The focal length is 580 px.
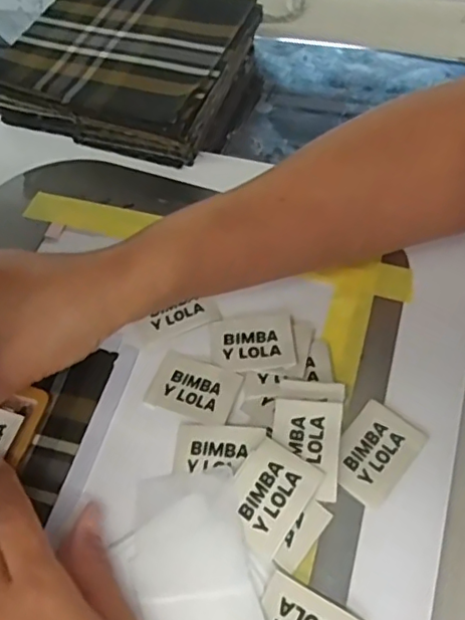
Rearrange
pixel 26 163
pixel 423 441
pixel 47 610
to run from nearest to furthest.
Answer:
pixel 47 610
pixel 423 441
pixel 26 163

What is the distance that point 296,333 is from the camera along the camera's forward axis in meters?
0.341

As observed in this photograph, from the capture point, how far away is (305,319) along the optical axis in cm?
34.8

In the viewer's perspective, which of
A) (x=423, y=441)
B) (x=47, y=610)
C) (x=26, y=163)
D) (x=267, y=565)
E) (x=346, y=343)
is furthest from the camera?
(x=26, y=163)

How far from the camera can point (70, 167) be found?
1.431ft

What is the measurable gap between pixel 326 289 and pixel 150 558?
0.591 ft

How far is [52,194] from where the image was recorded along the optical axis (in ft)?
1.372

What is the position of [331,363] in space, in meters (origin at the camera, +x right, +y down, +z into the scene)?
(0.056, 0.030, 0.331)

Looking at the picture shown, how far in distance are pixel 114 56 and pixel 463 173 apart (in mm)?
275

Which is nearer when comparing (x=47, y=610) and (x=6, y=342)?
(x=47, y=610)

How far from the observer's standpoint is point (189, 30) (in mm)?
443

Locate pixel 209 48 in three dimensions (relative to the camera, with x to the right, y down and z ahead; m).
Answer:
(-0.017, -0.195, 0.429)

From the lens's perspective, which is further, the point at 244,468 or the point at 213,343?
the point at 213,343

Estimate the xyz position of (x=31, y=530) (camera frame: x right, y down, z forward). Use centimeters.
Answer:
(-9.0, 9.8, 26.0)

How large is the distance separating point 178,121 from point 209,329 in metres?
0.144

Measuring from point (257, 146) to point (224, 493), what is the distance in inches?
10.06

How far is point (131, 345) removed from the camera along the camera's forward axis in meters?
0.348

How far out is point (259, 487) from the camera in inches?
11.40

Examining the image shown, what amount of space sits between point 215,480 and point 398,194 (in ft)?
0.572

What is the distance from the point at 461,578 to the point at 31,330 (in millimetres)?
240

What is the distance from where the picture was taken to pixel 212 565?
27.9cm

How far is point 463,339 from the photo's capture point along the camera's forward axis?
346 millimetres
